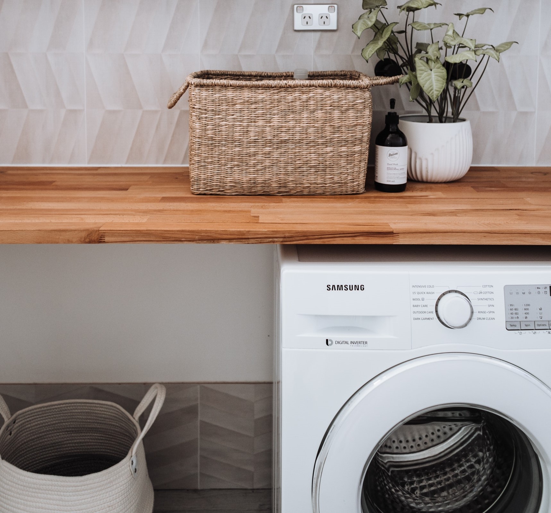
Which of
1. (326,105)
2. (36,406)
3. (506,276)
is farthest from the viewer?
(36,406)

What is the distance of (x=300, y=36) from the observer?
1.46 metres

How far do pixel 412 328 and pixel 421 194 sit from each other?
42 cm

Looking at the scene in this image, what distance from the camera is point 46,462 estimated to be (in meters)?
1.50

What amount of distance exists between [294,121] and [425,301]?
0.50 meters

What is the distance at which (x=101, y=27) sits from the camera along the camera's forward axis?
1.45 m

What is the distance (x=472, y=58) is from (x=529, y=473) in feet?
2.79

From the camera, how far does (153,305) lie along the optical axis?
1573 millimetres

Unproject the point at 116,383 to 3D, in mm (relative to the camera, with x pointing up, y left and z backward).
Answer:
(-373, 468, -1605)

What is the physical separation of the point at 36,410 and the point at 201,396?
1.48 ft

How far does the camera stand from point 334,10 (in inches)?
56.6

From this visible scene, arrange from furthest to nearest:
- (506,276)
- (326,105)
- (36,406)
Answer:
(36,406)
(326,105)
(506,276)

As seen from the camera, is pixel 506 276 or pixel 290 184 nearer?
pixel 506 276

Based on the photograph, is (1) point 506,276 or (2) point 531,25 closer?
(1) point 506,276

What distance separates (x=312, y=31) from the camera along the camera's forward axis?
146 cm

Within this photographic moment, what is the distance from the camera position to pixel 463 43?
1.22m

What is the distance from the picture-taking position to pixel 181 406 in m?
1.62

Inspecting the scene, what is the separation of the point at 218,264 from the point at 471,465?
823mm

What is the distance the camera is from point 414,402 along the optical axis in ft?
3.06

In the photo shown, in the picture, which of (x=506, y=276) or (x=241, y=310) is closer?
(x=506, y=276)

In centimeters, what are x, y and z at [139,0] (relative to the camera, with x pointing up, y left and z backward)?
(68, 36, -144)

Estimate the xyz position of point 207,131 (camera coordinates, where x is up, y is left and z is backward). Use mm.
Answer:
(275, 150, -1196)

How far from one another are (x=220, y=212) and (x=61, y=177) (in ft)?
1.84
